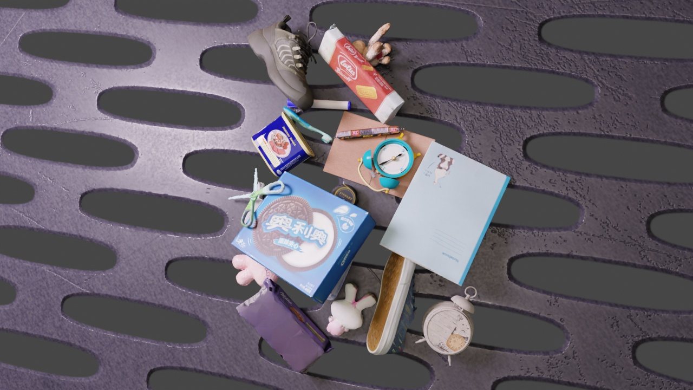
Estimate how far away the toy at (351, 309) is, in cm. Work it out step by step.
Endpoints: (356, 285), (327, 331)
Actual size ≈ 11.4 cm
Size in the image = √((356 − 327)² + (331 − 285)²) = 54 px
Focal length ≈ 500 px
Depth = focal length × actual size ÷ size in the image = 500 × 11.4 ÷ 54 = 105.6 cm
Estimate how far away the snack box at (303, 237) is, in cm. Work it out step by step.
Endpoints: (244, 212), (346, 273)
Actual size ≈ 23.9 cm
Size in the image = √((346 − 244)² + (273 − 212)²) = 119 px
Depth = focal length × actual size ÷ size in the image = 500 × 23.9 ÷ 119 = 100.4 cm
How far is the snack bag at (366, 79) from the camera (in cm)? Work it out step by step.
Endpoints: (331, 25), (403, 104)
Actual size ≈ 22.7 cm
Size in the image = √((403 − 331)² + (104 − 25)²) = 107 px
Depth = focal length × actual size ÷ size in the image = 500 × 22.7 ÷ 107 = 106.1 cm
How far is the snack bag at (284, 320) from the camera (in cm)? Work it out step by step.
Endpoints: (253, 295), (316, 360)
Actual size ≈ 19.0 cm
Size in the image = √((316 − 253)² + (360 − 295)²) = 91 px
Depth = focal length × actual size ÷ size in the image = 500 × 19.0 ÷ 91 = 104.4 cm
